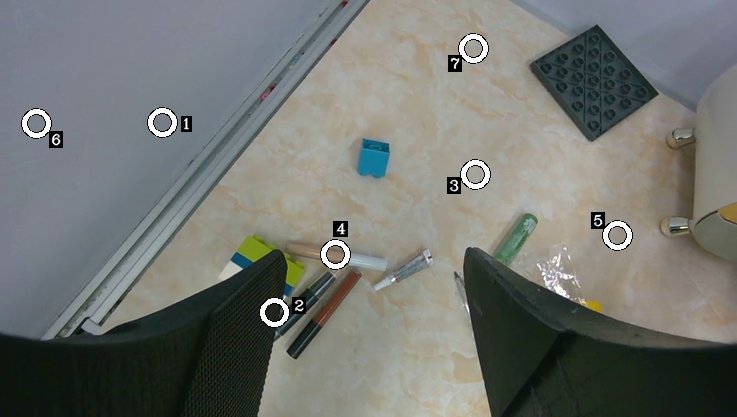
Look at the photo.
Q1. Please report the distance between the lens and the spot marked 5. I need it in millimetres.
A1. In this image, the depth of the spot marked 5 is roughly 446 millimetres.

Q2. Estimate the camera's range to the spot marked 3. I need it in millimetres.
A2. In this image, the depth of the spot marked 3 is roughly 444 millimetres.

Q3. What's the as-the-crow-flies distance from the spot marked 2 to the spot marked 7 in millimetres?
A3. Measured in 3D, the distance from the spot marked 2 to the spot marked 7 is 471 millimetres.

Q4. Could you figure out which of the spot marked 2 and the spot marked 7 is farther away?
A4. Comparing how far the spot marked 2 and the spot marked 7 are from the camera, the farther is the spot marked 7.

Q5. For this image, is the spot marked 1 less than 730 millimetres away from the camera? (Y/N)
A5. Y

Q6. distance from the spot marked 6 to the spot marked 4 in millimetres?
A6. The spot marked 6 and the spot marked 4 are 255 millimetres apart.

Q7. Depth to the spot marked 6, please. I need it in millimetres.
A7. Looking through the camera, the spot marked 6 is about 252 millimetres away.

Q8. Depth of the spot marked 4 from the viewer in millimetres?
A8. From the viewpoint of this photo, the spot marked 4 is 387 millimetres away.

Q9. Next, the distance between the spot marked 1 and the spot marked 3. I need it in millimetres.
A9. Straight-line distance, the spot marked 1 to the spot marked 3: 338 millimetres.

